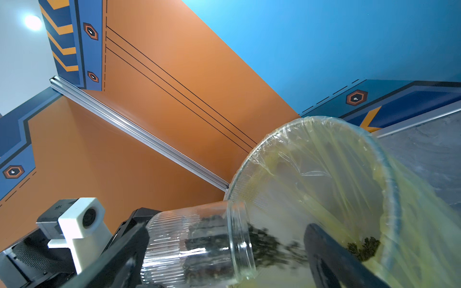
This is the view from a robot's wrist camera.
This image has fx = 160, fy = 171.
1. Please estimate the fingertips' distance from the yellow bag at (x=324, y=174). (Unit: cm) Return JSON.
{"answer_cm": 27.1}
